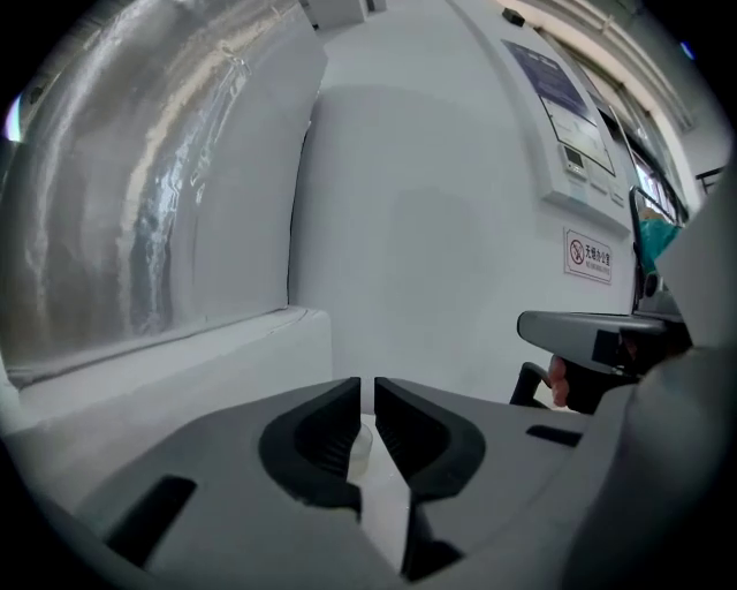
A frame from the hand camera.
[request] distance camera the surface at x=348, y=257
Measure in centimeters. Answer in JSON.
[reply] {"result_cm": 35}
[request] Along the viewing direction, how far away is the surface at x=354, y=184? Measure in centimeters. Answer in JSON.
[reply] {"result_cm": 34}
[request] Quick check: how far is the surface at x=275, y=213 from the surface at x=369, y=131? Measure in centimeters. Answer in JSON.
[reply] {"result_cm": 31}
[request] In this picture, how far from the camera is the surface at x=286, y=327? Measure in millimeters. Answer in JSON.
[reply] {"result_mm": 215}
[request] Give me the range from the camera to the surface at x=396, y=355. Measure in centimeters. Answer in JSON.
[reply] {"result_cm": 35}
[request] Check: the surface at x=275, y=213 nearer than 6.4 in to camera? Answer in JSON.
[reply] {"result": false}
